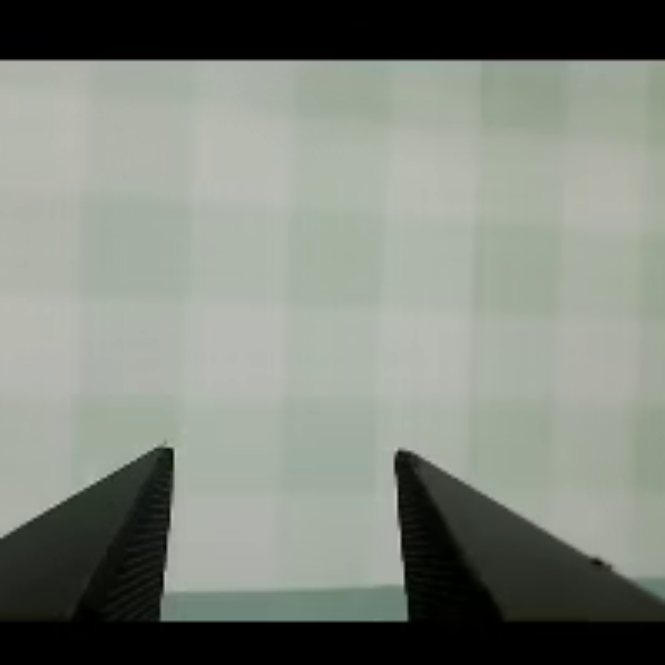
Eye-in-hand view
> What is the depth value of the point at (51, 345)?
11.5 in
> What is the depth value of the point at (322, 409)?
12.6 in
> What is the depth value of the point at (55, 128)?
11.6 in
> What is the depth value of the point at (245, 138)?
12.4 in
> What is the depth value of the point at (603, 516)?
13.8 in
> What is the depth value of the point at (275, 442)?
12.4 in
